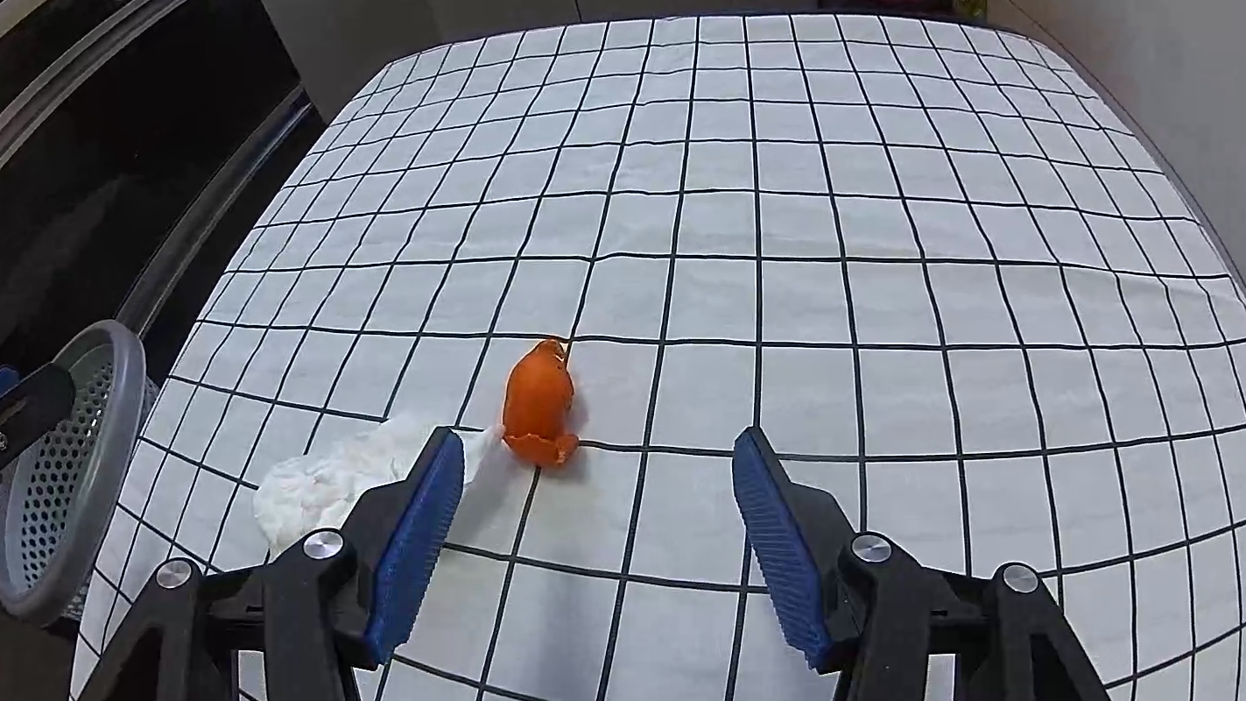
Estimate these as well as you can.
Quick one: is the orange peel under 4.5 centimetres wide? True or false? True
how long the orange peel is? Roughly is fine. Roughly 4 centimetres.
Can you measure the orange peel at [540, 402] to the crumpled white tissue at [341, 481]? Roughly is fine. Approximately 8 centimetres.
